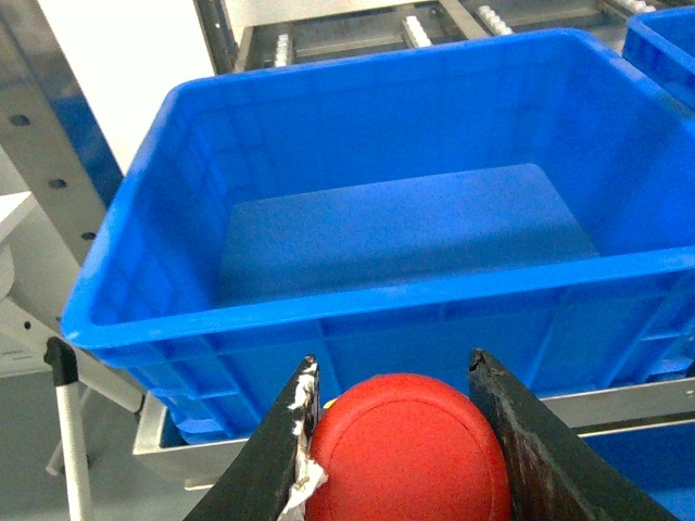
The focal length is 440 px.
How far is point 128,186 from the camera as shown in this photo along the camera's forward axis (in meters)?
0.331

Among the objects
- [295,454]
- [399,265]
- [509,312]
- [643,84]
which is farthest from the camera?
[399,265]

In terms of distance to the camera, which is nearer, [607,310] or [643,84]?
[607,310]

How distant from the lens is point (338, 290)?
1.511ft

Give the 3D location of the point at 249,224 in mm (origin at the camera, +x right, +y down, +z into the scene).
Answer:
(-132, -59, 529)

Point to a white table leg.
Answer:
[65, 435]

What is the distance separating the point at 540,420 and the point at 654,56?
0.472 metres

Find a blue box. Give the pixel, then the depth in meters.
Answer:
[327, 315], 0.224 meters

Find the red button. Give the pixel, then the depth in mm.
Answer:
(407,449), 75 mm

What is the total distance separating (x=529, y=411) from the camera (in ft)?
0.244

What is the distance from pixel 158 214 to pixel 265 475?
33.8 centimetres

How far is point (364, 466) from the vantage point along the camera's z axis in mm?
74

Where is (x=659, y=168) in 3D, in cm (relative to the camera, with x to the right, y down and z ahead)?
(23.9, -8.4, 34.8)

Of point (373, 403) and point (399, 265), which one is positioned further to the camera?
point (399, 265)

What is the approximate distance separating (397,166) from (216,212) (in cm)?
22.2

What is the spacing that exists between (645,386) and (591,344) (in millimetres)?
85

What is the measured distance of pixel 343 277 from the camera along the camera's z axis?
47.0 centimetres

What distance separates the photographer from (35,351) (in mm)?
862

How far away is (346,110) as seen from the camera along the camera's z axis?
18.97 inches

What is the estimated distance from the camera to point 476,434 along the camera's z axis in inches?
3.05
